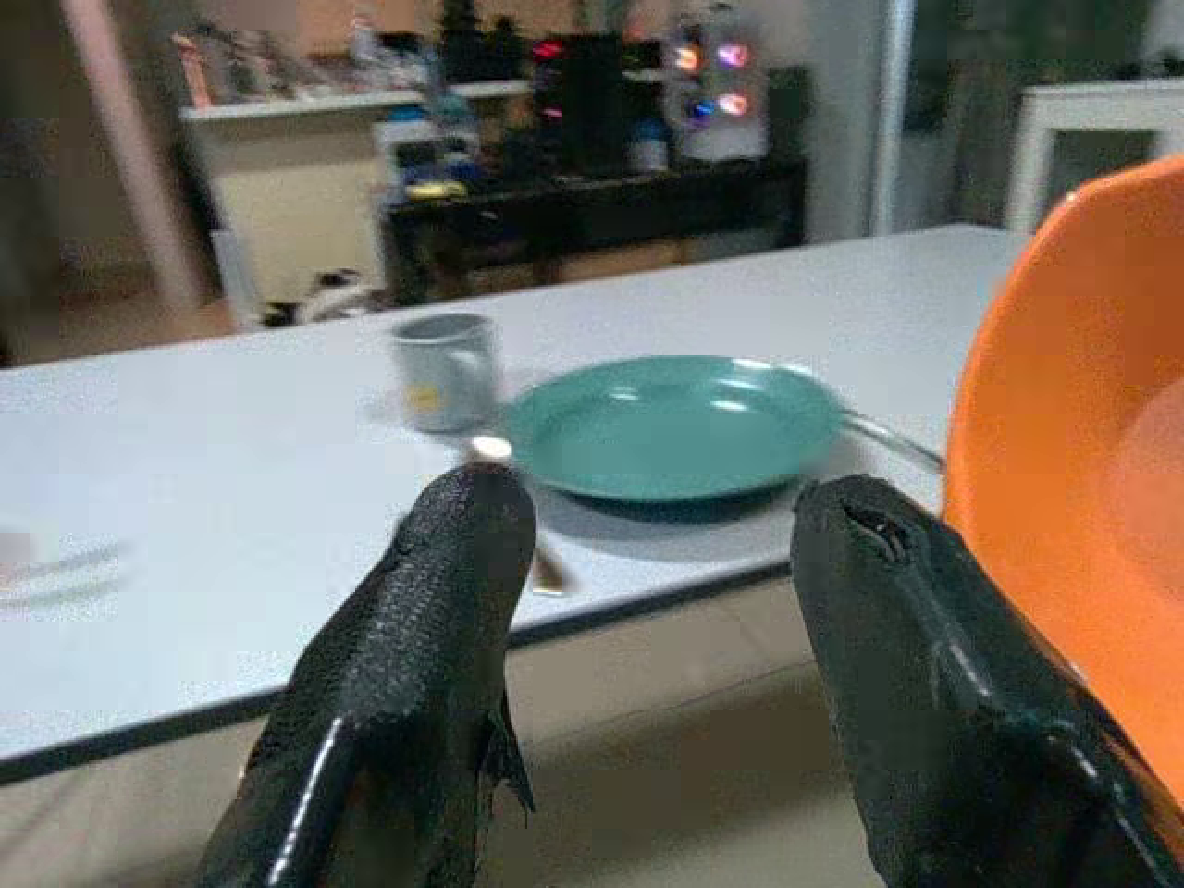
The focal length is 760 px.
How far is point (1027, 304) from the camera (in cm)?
21.5
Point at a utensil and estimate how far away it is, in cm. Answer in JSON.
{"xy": [441, 350], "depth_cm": 54.4}
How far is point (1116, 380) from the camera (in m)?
0.229
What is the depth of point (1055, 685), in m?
0.061
